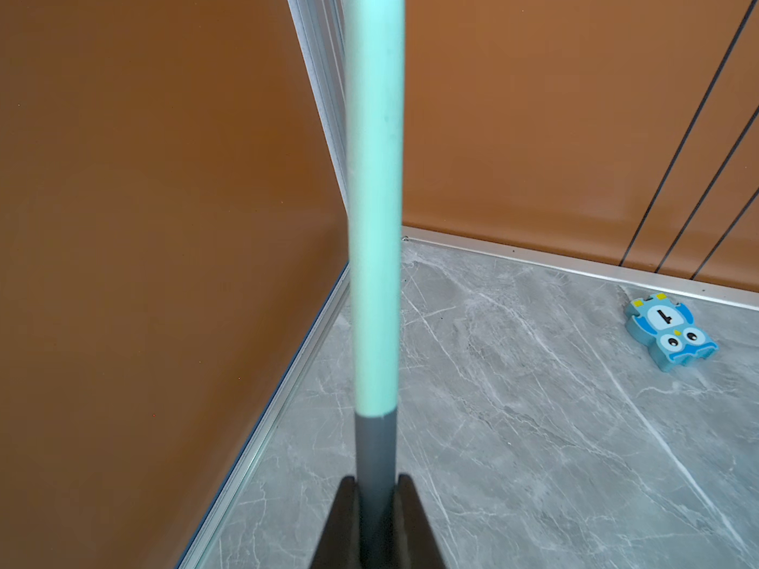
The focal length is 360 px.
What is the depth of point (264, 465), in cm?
36.1
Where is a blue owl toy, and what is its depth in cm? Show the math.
Position in the image: (661, 323)
Endpoints: (648, 347), (690, 312)
Apparent size = √((690 − 648)² + (347 − 312)²) = 55 px
Physical size ≈ 5.6 cm
Depth = focal length × physical size / apparent size = 360 × 5.6 / 55 = 36.7 cm
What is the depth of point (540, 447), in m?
0.328
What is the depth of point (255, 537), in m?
0.325
